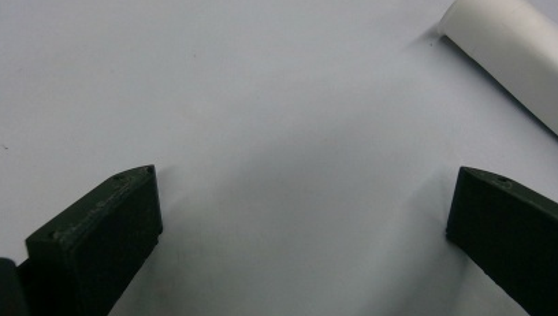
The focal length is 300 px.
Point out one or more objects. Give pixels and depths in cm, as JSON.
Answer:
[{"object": "white cylinder", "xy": [510, 56], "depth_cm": 11.0}]

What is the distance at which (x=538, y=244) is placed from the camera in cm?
6.1

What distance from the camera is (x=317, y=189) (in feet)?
0.34

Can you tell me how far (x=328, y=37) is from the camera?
13.3 cm

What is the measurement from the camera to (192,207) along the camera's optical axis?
100 mm

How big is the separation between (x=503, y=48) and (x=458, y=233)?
0.08 m

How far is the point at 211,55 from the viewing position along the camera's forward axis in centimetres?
12.8

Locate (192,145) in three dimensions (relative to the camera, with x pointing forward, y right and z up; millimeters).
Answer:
(110, -32, 5)

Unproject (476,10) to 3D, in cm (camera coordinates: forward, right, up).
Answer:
(11.2, 7.6, 5.7)

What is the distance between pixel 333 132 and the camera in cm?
11.2

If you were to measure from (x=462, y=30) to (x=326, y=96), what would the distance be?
0.200 feet

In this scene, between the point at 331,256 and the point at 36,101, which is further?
the point at 36,101

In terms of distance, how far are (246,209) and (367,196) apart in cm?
4.1

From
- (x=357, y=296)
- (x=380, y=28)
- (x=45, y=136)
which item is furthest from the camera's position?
(x=380, y=28)

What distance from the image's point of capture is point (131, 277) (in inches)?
2.80

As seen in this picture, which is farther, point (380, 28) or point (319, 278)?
point (380, 28)

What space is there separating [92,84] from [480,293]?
0.16 m

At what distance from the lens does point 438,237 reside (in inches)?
3.74
